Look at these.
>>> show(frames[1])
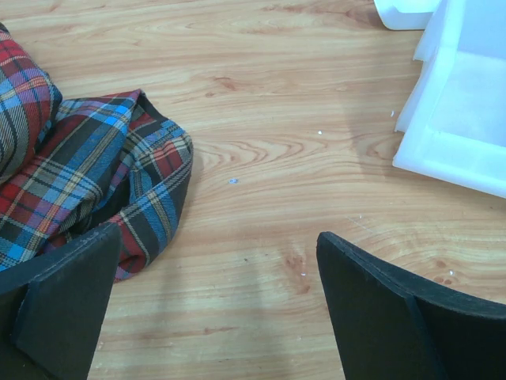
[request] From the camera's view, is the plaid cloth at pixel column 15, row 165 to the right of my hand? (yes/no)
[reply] no
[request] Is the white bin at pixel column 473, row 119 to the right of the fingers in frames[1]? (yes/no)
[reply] yes
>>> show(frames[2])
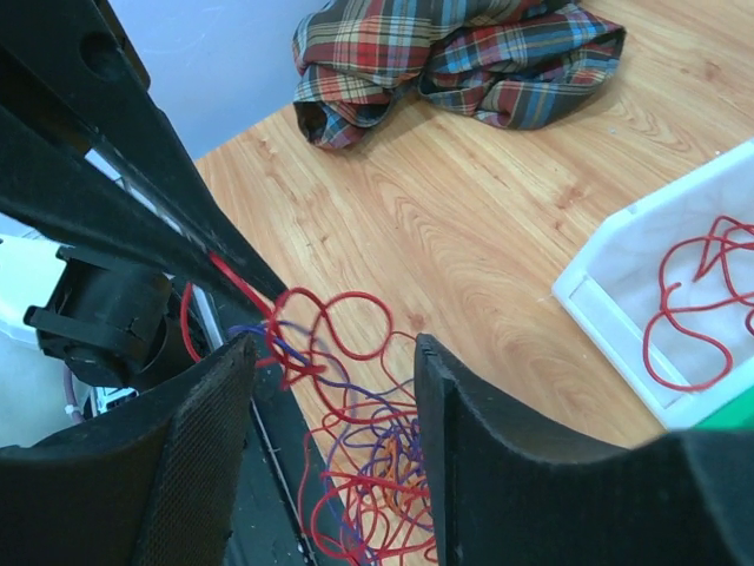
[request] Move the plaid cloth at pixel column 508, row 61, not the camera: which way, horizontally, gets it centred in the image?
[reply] left
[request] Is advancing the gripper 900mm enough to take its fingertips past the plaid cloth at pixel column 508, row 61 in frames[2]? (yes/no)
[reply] yes
